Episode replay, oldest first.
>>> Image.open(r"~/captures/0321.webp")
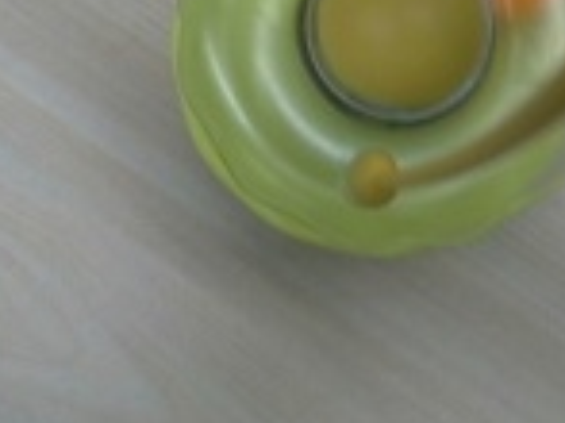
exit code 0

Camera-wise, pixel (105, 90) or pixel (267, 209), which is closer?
Pixel (267, 209).

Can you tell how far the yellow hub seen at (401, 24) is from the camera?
5.9 inches.

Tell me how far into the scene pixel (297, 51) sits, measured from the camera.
6.0 inches.

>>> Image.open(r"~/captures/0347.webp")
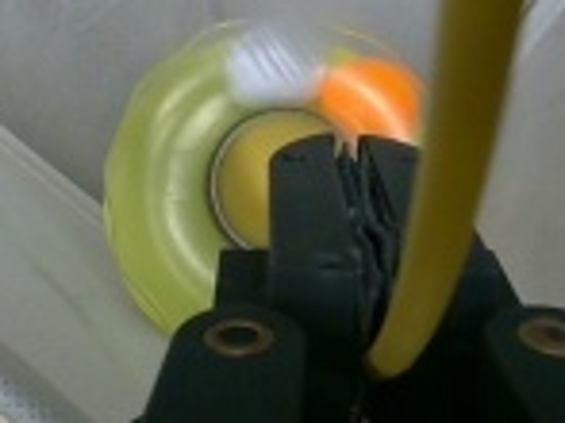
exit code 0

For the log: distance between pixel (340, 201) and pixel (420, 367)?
1.0 inches.

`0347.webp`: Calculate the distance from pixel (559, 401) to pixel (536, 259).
4.8 inches.

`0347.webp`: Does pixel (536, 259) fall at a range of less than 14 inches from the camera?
Yes.

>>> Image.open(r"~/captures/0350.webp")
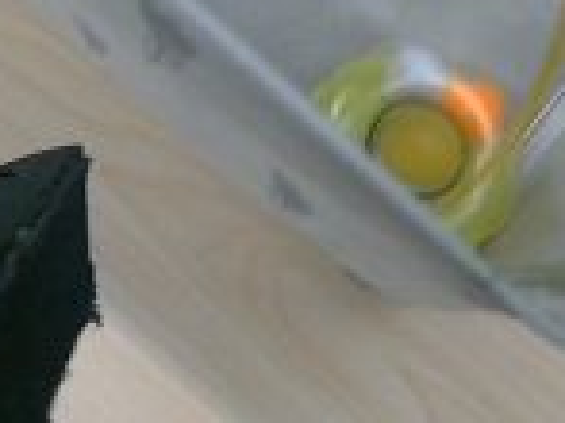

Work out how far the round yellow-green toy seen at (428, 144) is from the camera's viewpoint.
12.6 inches.

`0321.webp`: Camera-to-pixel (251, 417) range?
8.5 inches.

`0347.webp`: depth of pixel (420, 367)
3.2 inches.

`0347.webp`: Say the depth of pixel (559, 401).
2.6 inches.

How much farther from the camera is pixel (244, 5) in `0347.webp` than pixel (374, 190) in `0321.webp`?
5.4 inches.

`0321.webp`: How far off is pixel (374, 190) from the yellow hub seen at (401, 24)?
1.2 inches.

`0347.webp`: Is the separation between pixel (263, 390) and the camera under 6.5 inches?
Yes.

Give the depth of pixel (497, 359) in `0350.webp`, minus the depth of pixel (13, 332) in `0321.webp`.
6.0 inches.

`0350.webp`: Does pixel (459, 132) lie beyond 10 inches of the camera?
Yes.

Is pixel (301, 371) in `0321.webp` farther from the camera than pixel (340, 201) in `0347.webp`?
Yes.

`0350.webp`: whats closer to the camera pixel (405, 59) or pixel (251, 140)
Pixel (251, 140).

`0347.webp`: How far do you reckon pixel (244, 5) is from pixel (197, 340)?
9.2 inches.

